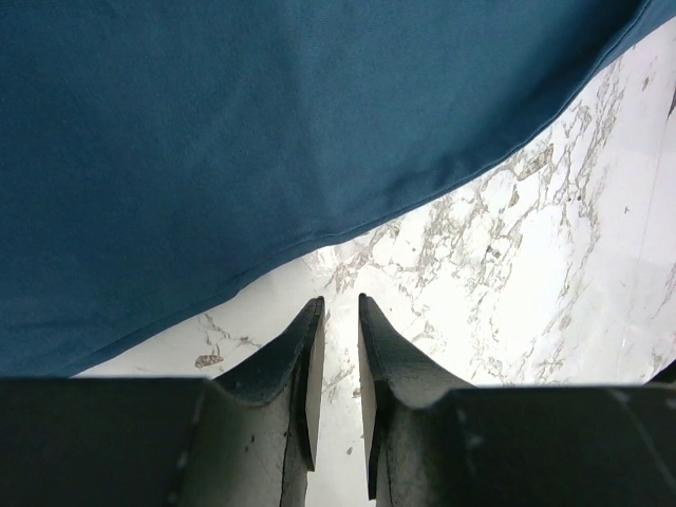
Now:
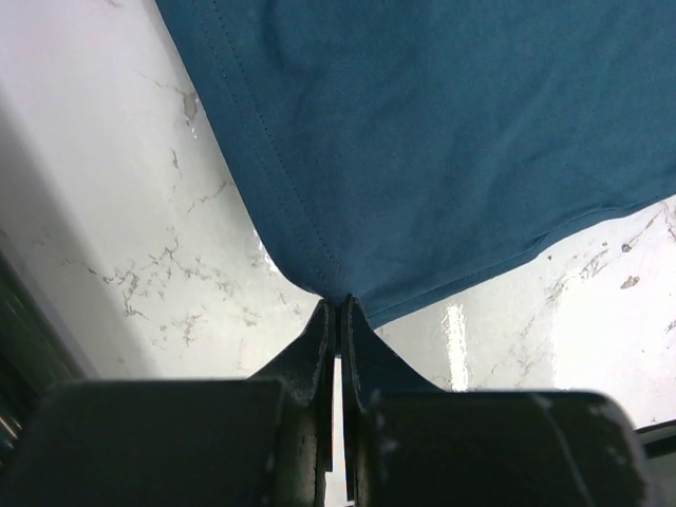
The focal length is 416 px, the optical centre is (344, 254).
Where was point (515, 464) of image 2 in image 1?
on the gripper
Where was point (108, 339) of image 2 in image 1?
out of view
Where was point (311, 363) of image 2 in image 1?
on the gripper
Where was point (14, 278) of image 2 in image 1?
out of view
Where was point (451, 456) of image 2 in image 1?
on the gripper
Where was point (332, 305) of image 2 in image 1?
on the gripper
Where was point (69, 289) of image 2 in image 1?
out of view
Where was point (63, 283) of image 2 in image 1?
out of view
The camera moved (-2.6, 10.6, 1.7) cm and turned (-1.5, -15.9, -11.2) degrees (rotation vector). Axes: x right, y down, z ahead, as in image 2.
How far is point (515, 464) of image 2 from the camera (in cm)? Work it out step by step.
Same point in image 1: it moves with the camera, so can't triangulate
Depth ~ 3.0 cm
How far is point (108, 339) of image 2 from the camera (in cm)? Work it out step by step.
Same point in image 1: out of view, so can't triangulate
Depth ~ 19.6 cm
